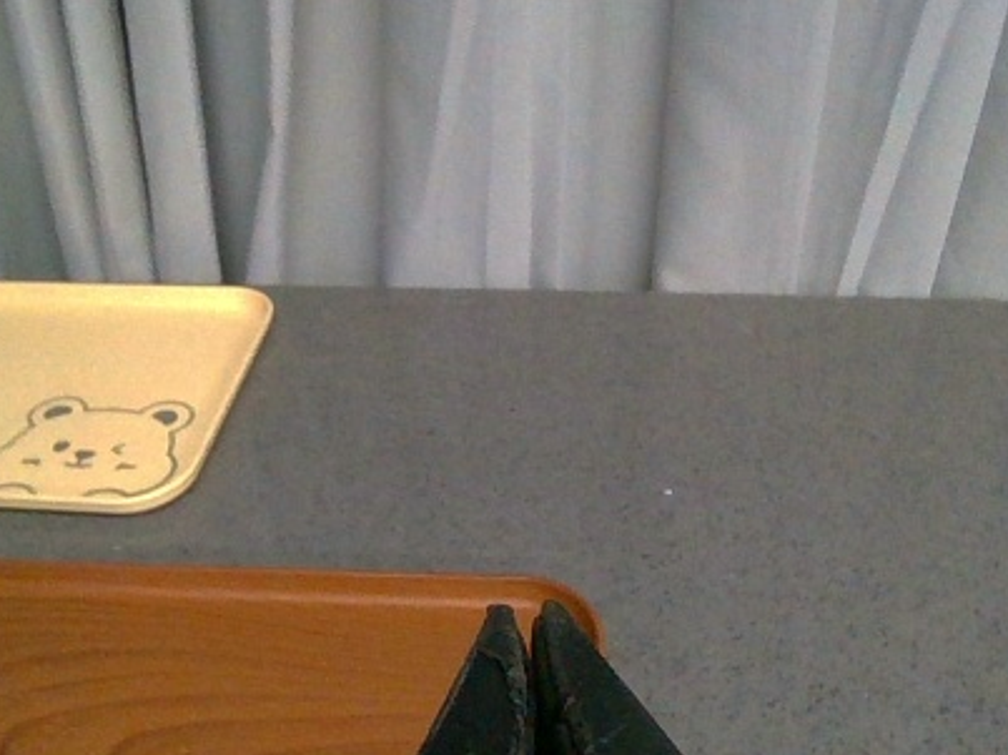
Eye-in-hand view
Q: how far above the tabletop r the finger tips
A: About 24.4 centimetres
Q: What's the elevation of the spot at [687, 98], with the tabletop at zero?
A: About 14.0 centimetres
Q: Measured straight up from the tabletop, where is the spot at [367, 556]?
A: About 0.0 centimetres
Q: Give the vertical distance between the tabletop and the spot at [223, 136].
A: About 10.5 centimetres
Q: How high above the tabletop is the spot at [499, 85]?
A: About 14.6 centimetres
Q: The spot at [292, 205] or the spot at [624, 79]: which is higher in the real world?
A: The spot at [624, 79]
